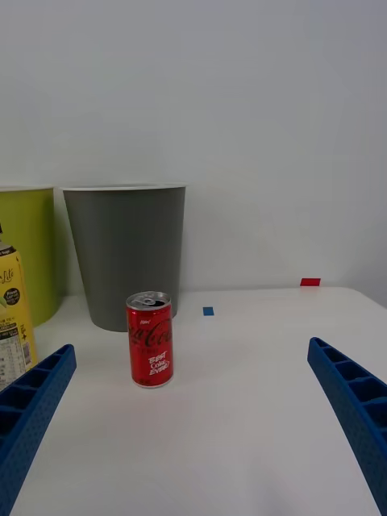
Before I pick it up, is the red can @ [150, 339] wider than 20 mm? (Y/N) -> Y
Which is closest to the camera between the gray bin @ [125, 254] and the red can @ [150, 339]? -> the red can
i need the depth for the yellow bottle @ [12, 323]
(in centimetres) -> 35.8 cm
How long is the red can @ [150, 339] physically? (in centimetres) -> 11.4 cm
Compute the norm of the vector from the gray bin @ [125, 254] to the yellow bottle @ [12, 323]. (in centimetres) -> 17.6 cm
